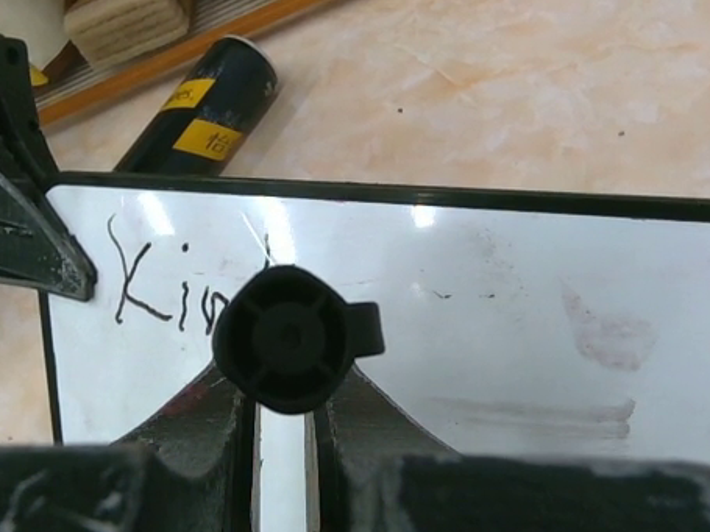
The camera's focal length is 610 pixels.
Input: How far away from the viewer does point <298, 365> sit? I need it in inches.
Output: 3.1
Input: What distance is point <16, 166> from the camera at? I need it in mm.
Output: 244
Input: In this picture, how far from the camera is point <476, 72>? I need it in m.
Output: 0.413
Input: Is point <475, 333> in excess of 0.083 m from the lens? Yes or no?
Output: Yes.
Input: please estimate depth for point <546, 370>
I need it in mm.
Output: 183
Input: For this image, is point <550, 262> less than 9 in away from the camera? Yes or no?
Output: Yes.
